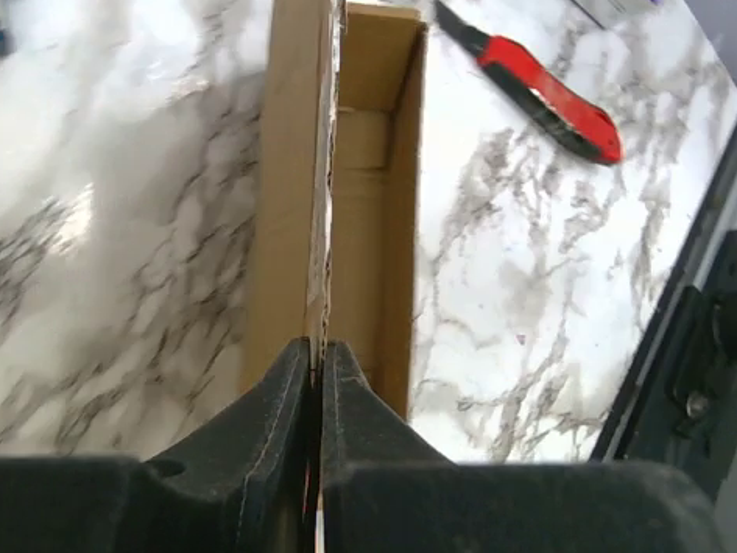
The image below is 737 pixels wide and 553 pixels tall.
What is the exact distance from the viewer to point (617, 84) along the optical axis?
53.6 cm

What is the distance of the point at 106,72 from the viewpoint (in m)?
0.301

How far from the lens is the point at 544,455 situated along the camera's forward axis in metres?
0.440

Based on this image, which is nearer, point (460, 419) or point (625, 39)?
point (460, 419)

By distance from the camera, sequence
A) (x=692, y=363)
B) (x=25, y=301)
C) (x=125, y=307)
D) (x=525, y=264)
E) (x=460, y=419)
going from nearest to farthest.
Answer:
(x=25, y=301)
(x=125, y=307)
(x=460, y=419)
(x=525, y=264)
(x=692, y=363)

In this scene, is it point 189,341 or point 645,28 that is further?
point 645,28

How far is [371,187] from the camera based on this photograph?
344mm

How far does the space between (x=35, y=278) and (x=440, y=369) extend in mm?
241

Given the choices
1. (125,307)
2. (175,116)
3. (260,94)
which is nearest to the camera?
(125,307)

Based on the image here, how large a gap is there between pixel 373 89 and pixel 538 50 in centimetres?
20.8

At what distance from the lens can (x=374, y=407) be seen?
9.9cm

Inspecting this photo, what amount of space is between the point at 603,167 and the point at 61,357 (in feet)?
1.411

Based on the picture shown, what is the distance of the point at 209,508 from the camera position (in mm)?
41

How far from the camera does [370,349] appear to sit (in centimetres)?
31.9

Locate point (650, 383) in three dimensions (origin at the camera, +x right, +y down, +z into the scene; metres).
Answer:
(0.235, 0.090, 0.517)

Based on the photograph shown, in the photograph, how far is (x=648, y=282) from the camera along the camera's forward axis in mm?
529

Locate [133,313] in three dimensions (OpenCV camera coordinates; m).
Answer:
(-0.116, 0.018, 0.296)

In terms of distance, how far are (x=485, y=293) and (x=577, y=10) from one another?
270mm

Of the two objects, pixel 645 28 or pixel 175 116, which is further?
pixel 645 28

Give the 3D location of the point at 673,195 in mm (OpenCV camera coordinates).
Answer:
(278, -74, 564)

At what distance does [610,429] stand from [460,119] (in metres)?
0.266

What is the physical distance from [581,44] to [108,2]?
1.244 feet

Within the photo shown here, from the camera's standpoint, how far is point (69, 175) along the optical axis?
286 millimetres
